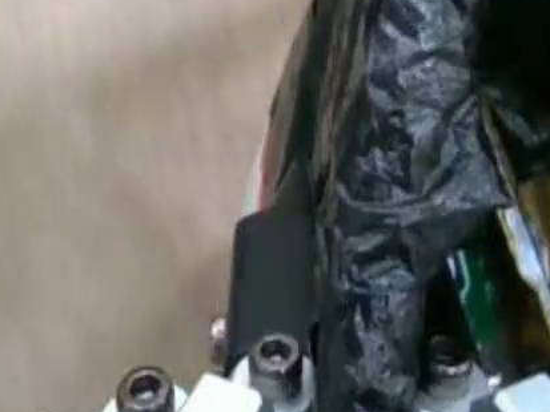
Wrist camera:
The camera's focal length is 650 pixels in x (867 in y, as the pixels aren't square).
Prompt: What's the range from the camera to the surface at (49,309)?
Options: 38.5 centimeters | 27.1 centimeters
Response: 38.5 centimeters

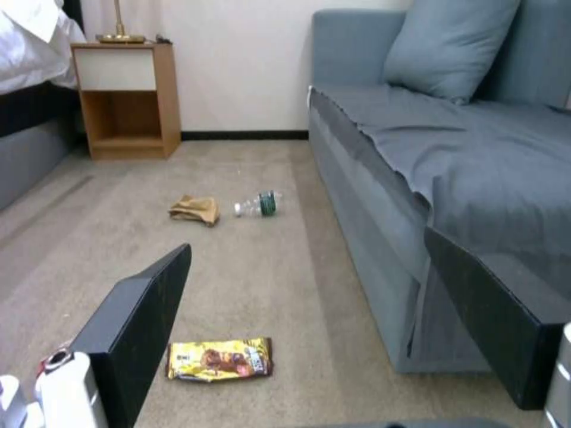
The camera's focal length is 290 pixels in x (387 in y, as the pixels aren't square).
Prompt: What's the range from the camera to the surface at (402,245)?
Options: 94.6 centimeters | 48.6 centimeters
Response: 48.6 centimeters

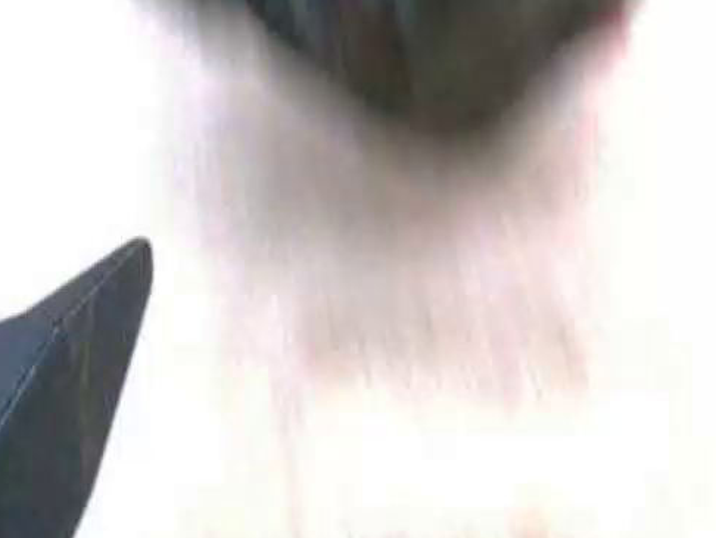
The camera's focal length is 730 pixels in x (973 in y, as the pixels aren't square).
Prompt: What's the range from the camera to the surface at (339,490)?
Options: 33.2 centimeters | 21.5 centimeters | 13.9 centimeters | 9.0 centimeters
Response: 33.2 centimeters

